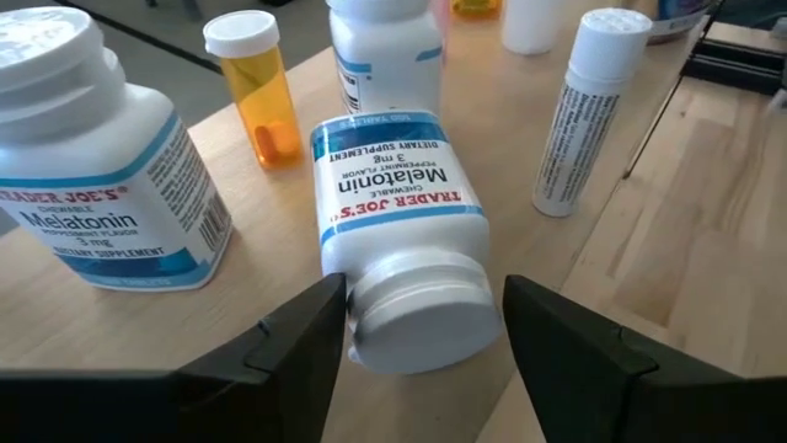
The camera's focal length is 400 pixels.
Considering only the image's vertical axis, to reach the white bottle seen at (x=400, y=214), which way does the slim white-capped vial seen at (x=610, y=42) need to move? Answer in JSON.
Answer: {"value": "down"}
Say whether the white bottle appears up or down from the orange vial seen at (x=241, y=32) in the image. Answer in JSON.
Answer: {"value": "down"}
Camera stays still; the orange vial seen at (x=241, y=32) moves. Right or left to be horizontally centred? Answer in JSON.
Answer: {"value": "right"}
